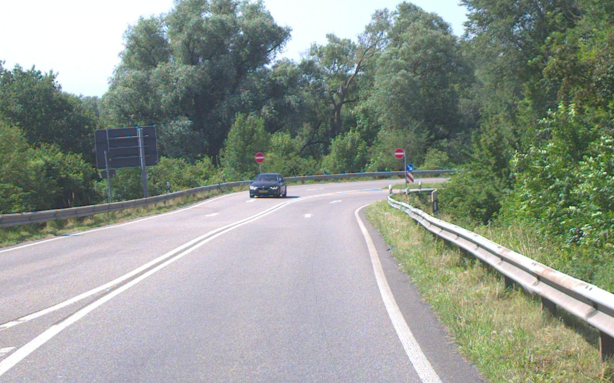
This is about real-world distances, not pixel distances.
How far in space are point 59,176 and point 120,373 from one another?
5671 centimetres

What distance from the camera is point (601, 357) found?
14.9 meters

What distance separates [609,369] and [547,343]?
75.7 inches

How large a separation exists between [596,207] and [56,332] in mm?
23586

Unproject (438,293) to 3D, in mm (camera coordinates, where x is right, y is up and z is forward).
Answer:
(1706, -1311, 22430)

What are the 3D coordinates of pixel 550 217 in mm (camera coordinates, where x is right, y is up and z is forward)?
(5793, -634, 41364)

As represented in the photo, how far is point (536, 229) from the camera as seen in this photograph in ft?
145

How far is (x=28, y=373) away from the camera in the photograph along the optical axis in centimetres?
1382

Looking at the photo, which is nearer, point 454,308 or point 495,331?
point 495,331

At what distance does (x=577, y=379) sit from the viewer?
13461 millimetres

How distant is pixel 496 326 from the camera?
1711 cm

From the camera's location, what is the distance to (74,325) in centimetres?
1826

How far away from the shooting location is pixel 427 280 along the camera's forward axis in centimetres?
2580

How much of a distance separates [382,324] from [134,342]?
330 cm

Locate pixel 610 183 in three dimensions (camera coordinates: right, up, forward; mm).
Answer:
(5862, 151, 33560)

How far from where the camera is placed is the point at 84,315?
64.8 ft

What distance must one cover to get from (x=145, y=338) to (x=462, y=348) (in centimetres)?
318

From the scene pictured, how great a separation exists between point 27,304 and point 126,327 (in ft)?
12.3

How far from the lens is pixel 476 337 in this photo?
1533 centimetres
